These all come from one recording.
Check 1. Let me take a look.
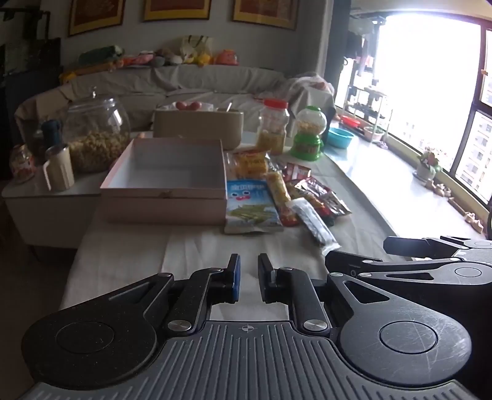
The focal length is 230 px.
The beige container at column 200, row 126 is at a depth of 0.5 meters.
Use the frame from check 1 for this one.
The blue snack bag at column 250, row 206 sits 0.4 meters from the camera.
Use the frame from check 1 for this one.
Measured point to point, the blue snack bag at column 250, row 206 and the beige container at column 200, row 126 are 0.3 meters apart.
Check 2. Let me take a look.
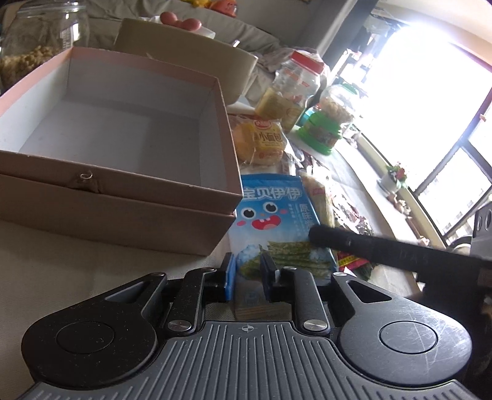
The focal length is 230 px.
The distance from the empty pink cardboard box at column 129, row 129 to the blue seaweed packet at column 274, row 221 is 0.2 meters.
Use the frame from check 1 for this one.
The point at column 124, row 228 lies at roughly 0.3 meters from the camera.
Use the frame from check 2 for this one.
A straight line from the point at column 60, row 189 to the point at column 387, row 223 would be 0.4 meters long.
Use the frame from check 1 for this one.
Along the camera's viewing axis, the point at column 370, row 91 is 2.8 meters out.
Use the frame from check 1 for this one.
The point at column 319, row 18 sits 1.6 meters from the camera.
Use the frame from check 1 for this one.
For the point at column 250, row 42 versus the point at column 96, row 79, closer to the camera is the point at column 96, row 79.
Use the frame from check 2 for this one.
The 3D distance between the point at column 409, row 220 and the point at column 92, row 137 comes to 2.7 meters.
